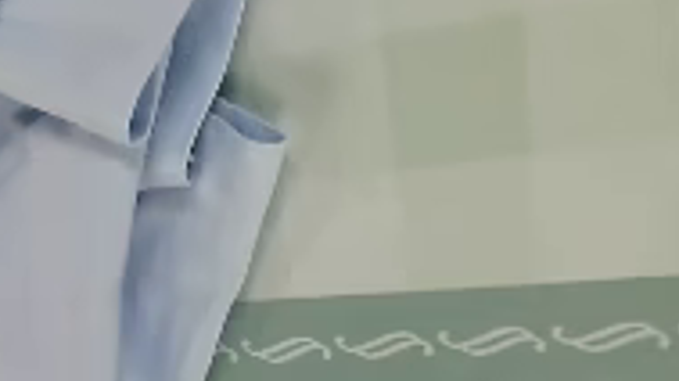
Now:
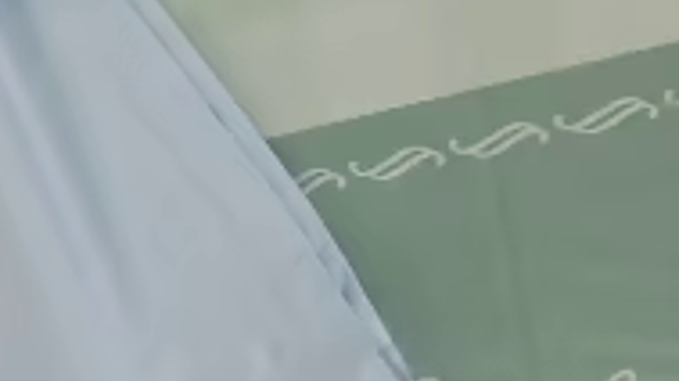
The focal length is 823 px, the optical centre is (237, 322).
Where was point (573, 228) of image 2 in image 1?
out of view
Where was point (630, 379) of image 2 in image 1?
out of view
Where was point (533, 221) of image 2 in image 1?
out of view
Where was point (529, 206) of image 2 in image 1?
out of view
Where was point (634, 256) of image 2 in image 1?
out of view
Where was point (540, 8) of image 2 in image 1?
out of view
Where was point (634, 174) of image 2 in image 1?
out of view
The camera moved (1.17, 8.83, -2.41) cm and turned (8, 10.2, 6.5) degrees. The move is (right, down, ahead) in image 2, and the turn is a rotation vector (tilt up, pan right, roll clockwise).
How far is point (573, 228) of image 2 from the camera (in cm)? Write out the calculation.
Match in image 1: out of view, so can't triangulate
Depth by eye ≈ 29.6 cm
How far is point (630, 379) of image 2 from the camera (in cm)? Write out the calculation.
Match in image 1: out of view, so can't triangulate
Depth by eye ≈ 30.7 cm
